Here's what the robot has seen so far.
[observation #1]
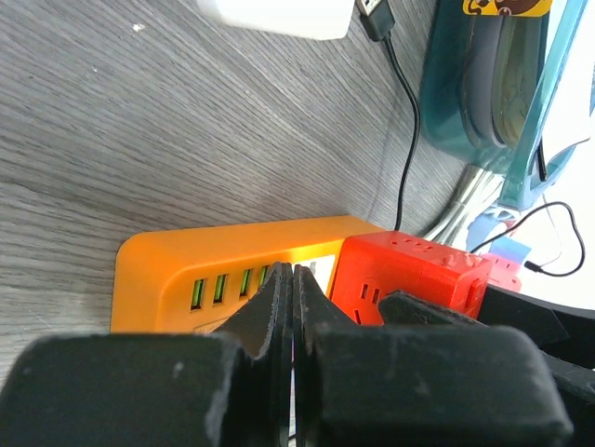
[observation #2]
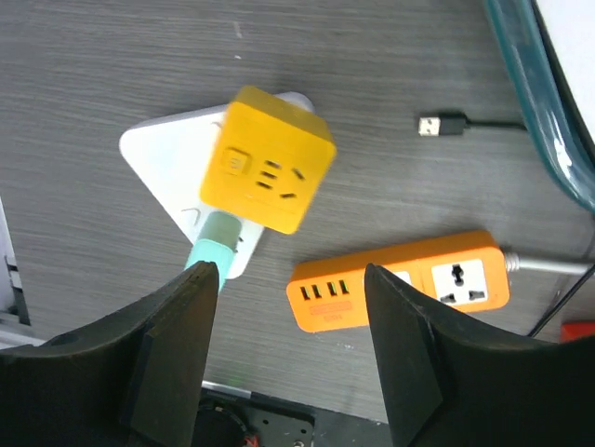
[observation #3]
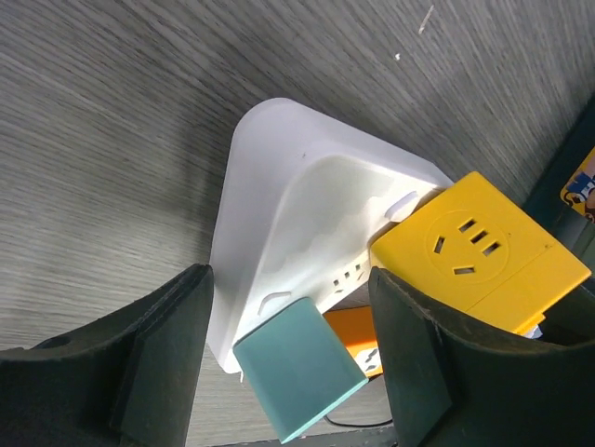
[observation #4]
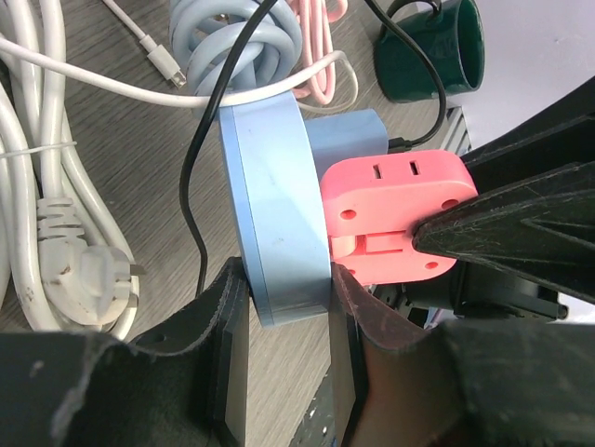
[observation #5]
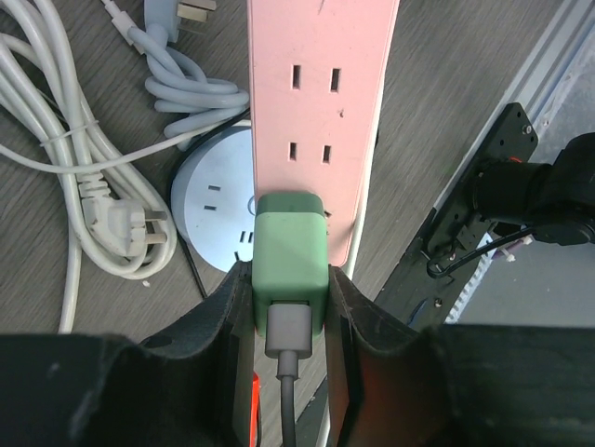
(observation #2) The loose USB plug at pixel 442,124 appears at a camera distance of 24.2 centimeters.
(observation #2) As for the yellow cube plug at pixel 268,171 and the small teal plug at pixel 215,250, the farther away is the small teal plug.
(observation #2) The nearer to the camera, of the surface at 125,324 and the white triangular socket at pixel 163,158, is the surface at 125,324.
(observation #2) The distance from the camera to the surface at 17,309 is 45.0 centimeters.
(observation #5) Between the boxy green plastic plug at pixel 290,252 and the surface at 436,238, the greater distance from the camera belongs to the surface at 436,238.
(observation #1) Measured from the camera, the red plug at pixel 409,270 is 16.4 centimeters away.
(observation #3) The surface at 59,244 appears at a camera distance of 14.5 centimeters.
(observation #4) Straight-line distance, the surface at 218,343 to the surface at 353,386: 3.2 centimeters.
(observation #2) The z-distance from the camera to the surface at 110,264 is 35.7 centimeters.
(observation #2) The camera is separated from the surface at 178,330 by 9.8 centimeters.
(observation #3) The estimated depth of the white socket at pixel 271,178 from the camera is 10.7 centimeters.
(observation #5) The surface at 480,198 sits 37.2 centimeters from the camera.
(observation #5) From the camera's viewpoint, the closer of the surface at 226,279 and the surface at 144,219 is the surface at 226,279.
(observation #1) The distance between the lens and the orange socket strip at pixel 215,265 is 12.3 centimeters.
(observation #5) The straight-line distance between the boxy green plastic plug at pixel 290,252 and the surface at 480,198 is 31.5 centimeters.
